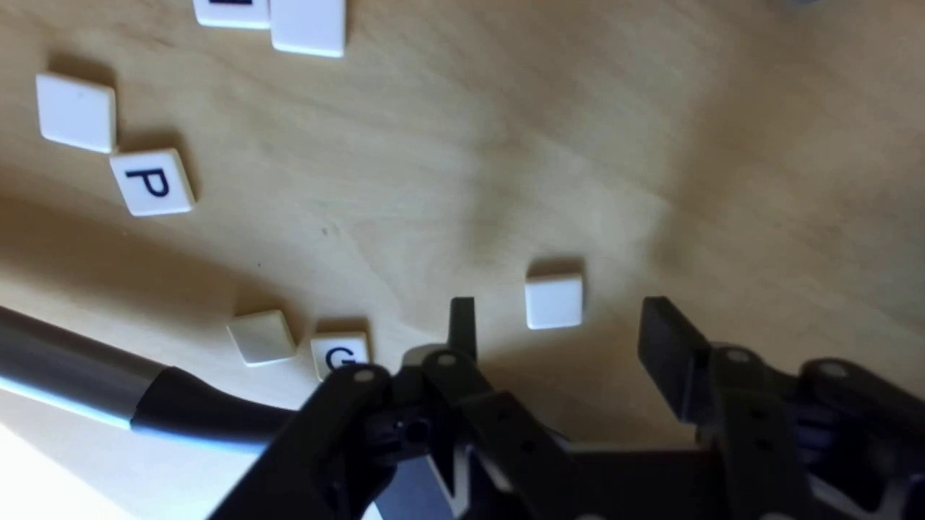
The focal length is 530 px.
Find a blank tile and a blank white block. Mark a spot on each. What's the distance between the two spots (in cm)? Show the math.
Blank tile: pixel (261, 336), depth ≈ 18.5 cm
Blank white block: pixel (553, 293), depth ≈ 17.6 cm
Offset across the image ≈ 10.1 cm
Depth offset = 18.5 − 17.6 = 0.9 cm
Straight-line distance = √(offset across the image² + depth offset²) = √(10.1² + 0.9²) = 10.1 cm
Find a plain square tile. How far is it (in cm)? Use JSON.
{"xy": [75, 100], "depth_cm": 14.7}
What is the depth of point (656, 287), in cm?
17.7
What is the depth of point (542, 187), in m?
0.161
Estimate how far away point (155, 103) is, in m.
0.151
